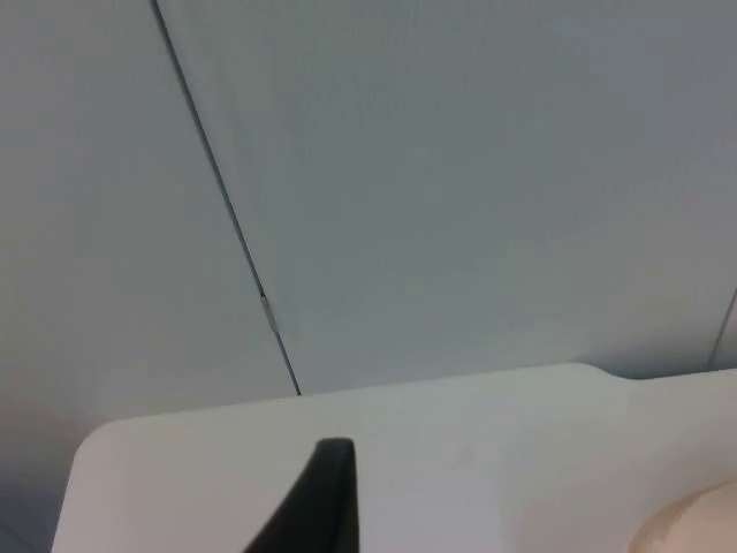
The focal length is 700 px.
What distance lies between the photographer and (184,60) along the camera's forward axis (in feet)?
1.361

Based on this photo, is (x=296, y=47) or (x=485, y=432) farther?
(x=485, y=432)

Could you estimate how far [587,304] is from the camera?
0.610 m

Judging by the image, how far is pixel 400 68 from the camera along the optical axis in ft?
1.405

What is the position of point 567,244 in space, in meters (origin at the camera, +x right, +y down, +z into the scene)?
(0.151, -0.035, 0.553)

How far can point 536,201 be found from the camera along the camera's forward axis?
51.7 centimetres

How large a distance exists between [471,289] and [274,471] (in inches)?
9.42

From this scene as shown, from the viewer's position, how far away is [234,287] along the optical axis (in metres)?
0.563

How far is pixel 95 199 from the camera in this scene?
48.8 cm

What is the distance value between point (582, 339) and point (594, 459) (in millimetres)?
108

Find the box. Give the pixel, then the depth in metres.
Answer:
(697,524), 0.377 metres

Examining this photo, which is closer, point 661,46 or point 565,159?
point 661,46

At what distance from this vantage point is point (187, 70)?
16.53 inches

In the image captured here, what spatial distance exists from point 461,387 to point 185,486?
26.6 centimetres

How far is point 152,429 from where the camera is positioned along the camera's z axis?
2.230 ft

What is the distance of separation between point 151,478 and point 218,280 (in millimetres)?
213

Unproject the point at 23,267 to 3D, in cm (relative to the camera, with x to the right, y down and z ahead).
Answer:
(-26.0, -1.6, 53.1)

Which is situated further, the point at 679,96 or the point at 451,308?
the point at 451,308
